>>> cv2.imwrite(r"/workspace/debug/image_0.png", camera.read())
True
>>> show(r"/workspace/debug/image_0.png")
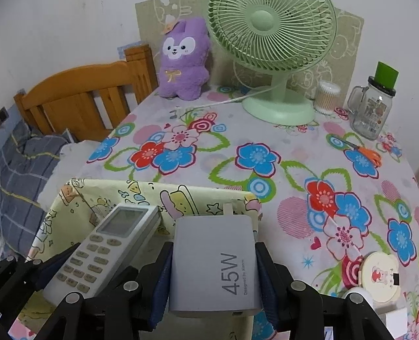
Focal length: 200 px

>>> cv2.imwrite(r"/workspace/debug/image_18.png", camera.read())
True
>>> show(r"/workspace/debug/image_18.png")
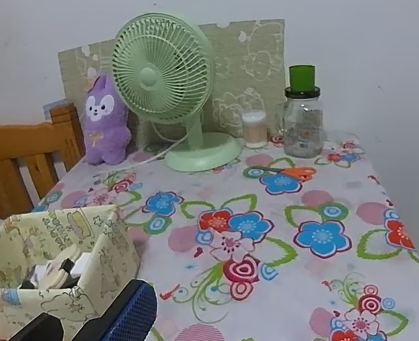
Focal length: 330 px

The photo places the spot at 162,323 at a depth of 13.7 inches.
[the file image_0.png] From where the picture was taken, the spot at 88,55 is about 21.0 inches away.
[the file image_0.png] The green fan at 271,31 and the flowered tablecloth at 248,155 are 8.1 inches apart.
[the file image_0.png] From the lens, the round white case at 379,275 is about 6.2 inches away.
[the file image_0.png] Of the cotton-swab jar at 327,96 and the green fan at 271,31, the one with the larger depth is the cotton-swab jar.
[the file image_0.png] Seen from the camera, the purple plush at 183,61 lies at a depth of 16.6 inches.
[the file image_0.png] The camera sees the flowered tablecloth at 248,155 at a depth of 12.9 inches.
